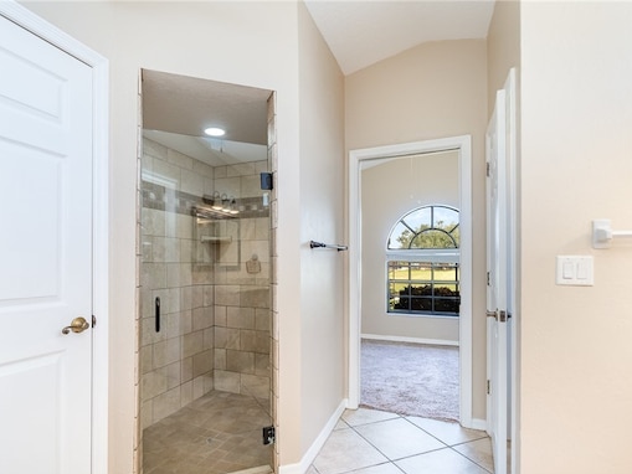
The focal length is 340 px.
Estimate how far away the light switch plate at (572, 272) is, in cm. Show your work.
Endpoints: (555, 270), (594, 270)
Physical span: about 16.0 cm
Span in the image = 594 - 555 = 39 px
Distance from the camera = focal length * physical span / span in the image = 340 * 16.0 / 39 = 139.5 cm
